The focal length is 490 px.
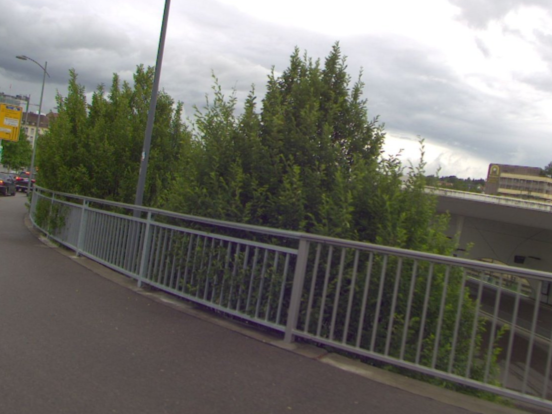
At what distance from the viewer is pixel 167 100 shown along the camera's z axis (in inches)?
425

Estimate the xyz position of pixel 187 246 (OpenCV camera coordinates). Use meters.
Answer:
(-1.01, 0.43, 5.65)

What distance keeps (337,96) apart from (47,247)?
6128 millimetres

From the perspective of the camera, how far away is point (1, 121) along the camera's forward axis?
54113 millimetres

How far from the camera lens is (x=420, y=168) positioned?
5.97m

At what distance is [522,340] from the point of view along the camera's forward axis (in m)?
29.9

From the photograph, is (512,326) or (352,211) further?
(512,326)

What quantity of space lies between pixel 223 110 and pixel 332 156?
145 cm

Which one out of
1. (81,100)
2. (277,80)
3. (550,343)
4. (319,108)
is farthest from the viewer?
(550,343)

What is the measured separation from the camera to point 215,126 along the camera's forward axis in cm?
607

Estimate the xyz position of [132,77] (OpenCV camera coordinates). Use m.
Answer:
(-3.21, -2.80, 11.08)

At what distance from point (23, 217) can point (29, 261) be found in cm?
839

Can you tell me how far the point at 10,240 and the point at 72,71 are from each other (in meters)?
3.50

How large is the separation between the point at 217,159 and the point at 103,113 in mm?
4735

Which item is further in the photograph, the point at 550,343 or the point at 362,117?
the point at 550,343

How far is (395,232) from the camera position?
531 cm

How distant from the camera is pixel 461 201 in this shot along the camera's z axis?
74.8 feet

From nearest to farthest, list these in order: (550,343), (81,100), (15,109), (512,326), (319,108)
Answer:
(319,108) → (81,100) → (550,343) → (512,326) → (15,109)

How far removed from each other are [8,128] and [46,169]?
5154 centimetres

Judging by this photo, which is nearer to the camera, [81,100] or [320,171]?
[320,171]

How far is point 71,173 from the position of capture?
31.0 feet

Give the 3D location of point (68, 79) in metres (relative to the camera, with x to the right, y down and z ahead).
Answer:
(-4.25, -2.52, 10.13)

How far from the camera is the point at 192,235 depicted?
567 centimetres
